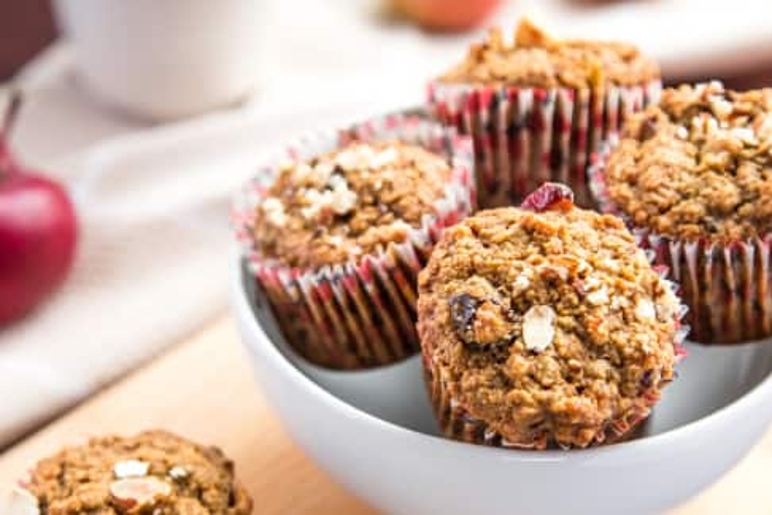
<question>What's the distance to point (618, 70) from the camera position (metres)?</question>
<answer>0.534 metres</answer>
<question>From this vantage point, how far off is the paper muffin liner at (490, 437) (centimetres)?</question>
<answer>46.3 centimetres</answer>
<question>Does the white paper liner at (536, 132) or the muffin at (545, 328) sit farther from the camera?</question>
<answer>The white paper liner</answer>
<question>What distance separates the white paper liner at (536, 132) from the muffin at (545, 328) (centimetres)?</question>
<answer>9.4 centimetres</answer>
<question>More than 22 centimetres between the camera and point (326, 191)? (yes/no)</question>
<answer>Yes</answer>
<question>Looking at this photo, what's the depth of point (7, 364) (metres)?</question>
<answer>0.656 metres</answer>
